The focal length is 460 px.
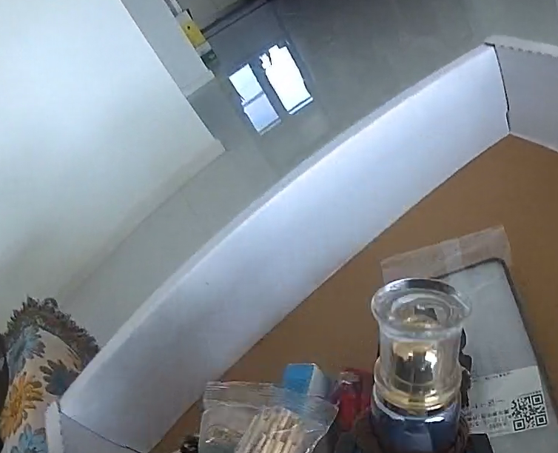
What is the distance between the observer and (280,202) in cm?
32.7

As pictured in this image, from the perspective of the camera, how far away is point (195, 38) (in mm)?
3660

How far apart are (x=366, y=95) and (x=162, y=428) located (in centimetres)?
181.3

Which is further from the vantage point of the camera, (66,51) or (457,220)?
(66,51)

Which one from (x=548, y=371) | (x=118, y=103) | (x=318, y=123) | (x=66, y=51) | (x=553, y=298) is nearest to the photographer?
(x=548, y=371)

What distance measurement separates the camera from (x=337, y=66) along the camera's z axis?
7.792ft

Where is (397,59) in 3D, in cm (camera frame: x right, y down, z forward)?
(52.5, -84.1, 210.2)

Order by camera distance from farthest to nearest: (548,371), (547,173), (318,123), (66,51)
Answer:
(318,123)
(66,51)
(547,173)
(548,371)

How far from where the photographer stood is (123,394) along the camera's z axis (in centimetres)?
32.4

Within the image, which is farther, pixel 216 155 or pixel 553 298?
pixel 216 155

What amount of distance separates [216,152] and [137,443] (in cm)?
184.7

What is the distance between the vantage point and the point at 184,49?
3191 millimetres

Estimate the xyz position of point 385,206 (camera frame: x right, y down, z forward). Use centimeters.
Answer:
(8.7, -1.7, 36.8)

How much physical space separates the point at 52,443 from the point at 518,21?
2390mm

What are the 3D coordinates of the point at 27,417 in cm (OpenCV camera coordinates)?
(-47.3, 29.2, 67.6)

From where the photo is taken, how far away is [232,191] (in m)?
1.84

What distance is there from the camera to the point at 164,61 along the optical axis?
3.15m

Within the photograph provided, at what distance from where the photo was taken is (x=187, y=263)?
32.4 cm

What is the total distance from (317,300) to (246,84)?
268.5cm

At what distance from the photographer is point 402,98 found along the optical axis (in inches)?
13.32

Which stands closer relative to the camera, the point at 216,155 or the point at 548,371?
the point at 548,371

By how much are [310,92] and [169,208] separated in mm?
875

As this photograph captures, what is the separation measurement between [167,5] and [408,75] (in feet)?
6.71
